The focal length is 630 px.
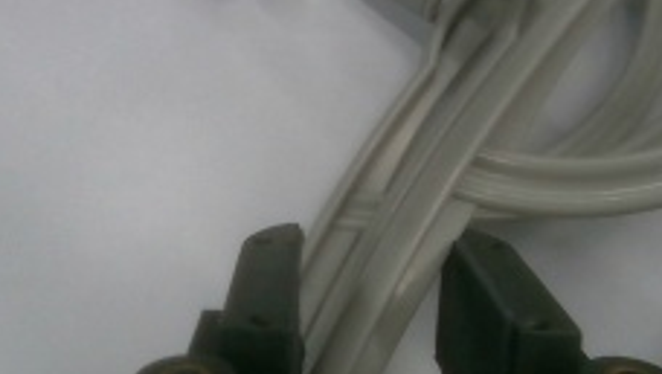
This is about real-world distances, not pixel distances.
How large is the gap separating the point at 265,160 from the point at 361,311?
62 mm

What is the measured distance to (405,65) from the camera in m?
0.17

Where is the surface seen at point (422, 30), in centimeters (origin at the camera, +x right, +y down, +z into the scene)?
(2.4, -4.1, 17.1)

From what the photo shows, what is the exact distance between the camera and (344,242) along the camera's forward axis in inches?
5.82

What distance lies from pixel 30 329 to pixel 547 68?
131mm

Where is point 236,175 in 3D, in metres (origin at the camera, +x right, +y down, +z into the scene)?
(-0.024, -0.003, 0.161)

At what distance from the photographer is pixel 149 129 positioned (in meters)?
0.17

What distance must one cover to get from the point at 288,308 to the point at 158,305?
0.08m

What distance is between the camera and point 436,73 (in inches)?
6.25

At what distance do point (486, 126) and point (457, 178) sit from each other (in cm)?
1.1

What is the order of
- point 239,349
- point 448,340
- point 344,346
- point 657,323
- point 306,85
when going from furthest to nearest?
point 306,85 > point 657,323 > point 344,346 > point 448,340 > point 239,349

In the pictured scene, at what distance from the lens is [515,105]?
0.374 feet

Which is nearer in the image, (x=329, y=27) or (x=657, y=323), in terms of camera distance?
(x=657, y=323)

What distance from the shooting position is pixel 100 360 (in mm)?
149

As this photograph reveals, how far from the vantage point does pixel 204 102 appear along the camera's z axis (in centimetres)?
16.7

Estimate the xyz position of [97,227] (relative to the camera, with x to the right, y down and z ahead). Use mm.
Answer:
(-60, 10, 159)

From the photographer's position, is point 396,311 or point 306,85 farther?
point 306,85

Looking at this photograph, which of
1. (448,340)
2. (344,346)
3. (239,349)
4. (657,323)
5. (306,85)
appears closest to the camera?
(239,349)

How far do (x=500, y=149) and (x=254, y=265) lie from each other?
0.05m

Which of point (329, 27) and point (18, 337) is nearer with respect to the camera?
point (18, 337)

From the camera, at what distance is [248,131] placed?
165mm

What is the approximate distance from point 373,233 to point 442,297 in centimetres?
2.4

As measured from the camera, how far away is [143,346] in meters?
0.15
